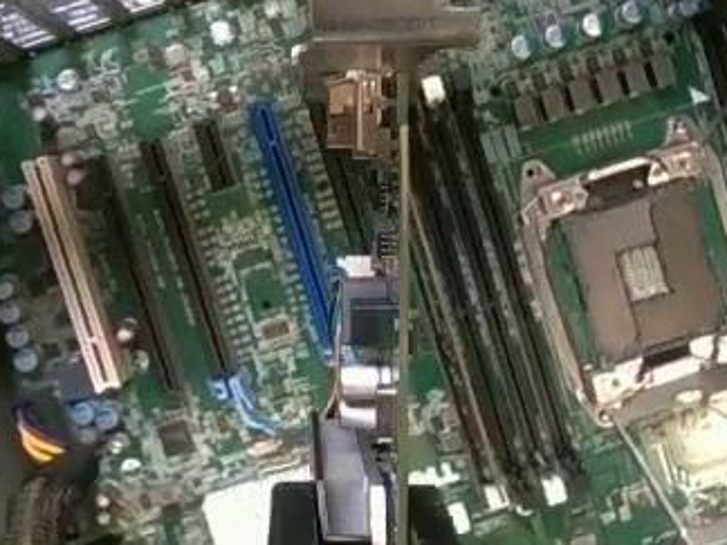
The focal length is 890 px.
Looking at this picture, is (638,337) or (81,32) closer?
(81,32)

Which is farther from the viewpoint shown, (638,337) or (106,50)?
(638,337)

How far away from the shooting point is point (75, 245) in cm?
30.5

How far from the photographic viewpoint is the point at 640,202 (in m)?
0.327

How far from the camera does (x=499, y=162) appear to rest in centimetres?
32.4

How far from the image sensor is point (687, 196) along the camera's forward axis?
328mm

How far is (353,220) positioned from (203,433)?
9.6 cm

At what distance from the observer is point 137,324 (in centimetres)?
31.7

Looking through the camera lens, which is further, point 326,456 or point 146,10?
point 146,10

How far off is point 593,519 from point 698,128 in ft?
0.488

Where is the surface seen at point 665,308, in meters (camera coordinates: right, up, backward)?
(0.109, -0.013, -0.331)

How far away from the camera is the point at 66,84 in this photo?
0.310 meters

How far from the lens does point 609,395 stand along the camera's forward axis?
329 millimetres

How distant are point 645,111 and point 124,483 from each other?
9.22 inches

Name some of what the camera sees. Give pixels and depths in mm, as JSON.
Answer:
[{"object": "green motherboard", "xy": [162, 442], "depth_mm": 322}, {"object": "square silver CPU socket", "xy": [649, 279], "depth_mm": 331}]

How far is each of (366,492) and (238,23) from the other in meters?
0.219

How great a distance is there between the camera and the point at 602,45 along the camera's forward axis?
32.4 centimetres

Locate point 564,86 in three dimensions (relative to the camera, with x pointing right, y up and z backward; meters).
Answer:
(0.072, 0.067, -0.322)
